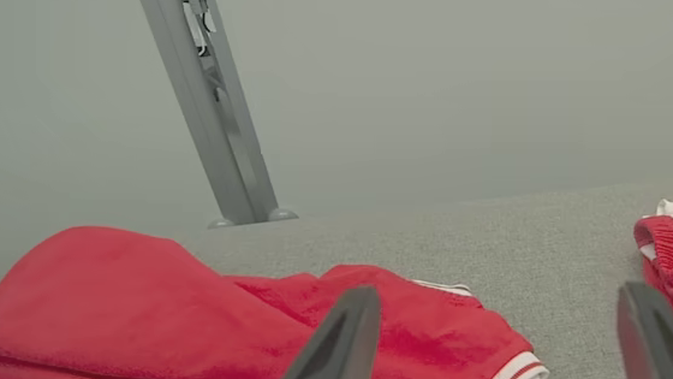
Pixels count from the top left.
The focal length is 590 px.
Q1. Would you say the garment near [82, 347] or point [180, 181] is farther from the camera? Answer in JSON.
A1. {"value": "point [180, 181]"}

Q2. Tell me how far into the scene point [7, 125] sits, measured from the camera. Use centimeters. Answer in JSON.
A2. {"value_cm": 80.8}

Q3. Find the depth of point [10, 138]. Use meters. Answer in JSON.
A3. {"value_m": 0.816}

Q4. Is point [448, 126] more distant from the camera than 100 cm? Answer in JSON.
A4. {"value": false}

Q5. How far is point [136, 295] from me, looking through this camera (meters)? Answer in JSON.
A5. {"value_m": 0.343}

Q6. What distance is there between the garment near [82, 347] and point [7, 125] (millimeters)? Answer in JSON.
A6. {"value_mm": 575}

